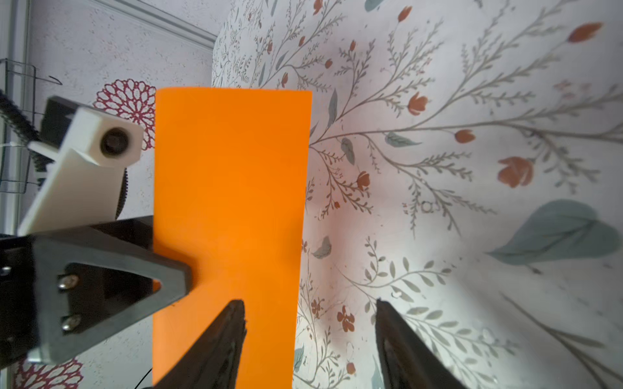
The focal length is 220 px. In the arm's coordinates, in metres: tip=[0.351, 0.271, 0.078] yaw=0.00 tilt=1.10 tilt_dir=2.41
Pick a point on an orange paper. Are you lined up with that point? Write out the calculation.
Orange paper: at (232, 135)
Spot straight below the gripper: (392, 290)
Offset right in the image ≈ -0.033 m
Offset up in the image ≈ 0.081 m
Image right, in the arm's axes = (cos(yaw), sin(yaw)) = (cos(0.00), sin(0.00)) = (1.000, 0.000)
Image up, in the arm's axes = (-sin(yaw), cos(yaw)) = (0.000, 1.000)
Move = offset right × image right + offset up × image up = -0.033 × (1.000, 0.000) + 0.081 × (0.000, 1.000) = (-0.033, 0.081) m
Target = tip + move = (0.351, 0.271) + (-0.033, 0.081) = (0.318, 0.352) m
Length of the move = √((-0.033)² + 0.081²) = 0.087 m
Lined up (within 0.02 m)? 0.087 ≥ 0.02, so no
